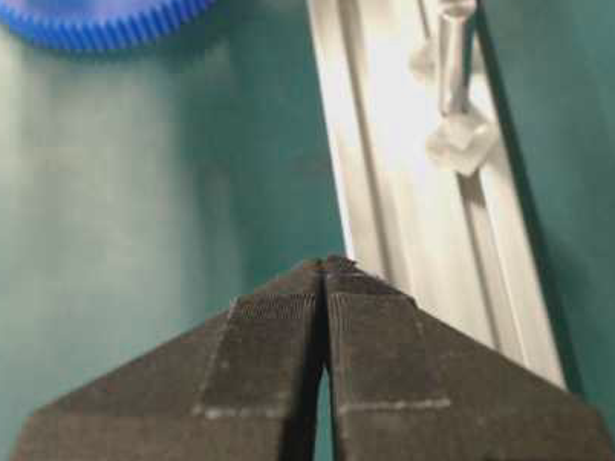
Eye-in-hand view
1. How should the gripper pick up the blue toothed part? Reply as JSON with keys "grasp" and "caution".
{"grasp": "close the jaws on opposite sides of the rim, or pinch one edge of it if there's clearance", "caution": "use light force so the teeth don't get damaged"}
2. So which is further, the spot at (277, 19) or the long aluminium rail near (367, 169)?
the spot at (277, 19)
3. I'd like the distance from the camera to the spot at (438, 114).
~35.3 cm
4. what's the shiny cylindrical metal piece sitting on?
It's on the long silver grooved rail.
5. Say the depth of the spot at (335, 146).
~36.1 cm
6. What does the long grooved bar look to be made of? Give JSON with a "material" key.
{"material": "bare metal, probably aluminium"}
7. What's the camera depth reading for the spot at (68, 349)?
~35.3 cm
